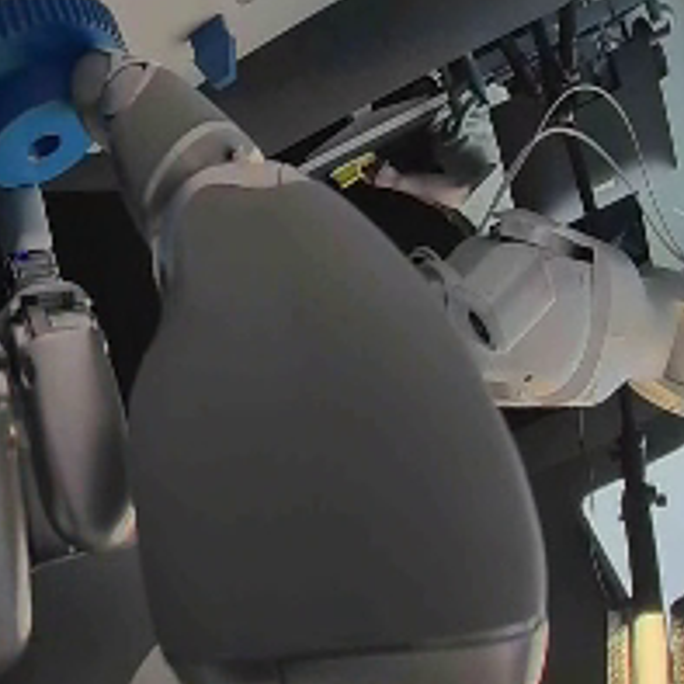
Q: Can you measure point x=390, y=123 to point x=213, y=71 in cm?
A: 146.3
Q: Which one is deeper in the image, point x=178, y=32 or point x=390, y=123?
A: point x=390, y=123
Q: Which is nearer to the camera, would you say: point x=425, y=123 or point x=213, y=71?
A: point x=213, y=71
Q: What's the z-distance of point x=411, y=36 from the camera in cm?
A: 38.8
